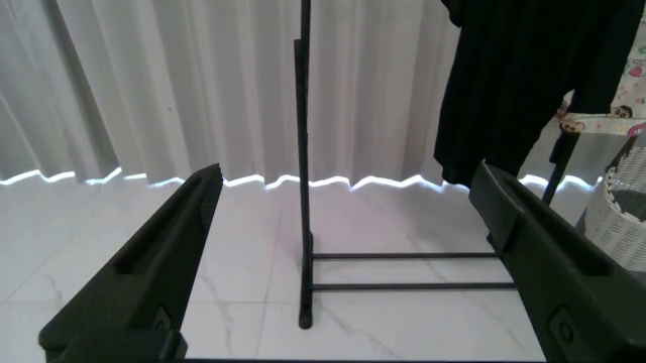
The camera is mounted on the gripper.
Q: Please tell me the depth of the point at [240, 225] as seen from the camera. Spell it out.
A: One hundred thirty-two centimetres.
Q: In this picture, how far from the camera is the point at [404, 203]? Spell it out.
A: One hundred forty-six centimetres.
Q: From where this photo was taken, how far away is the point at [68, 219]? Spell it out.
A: One hundred thirty-two centimetres.
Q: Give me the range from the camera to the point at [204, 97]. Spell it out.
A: One hundred thirty-six centimetres.
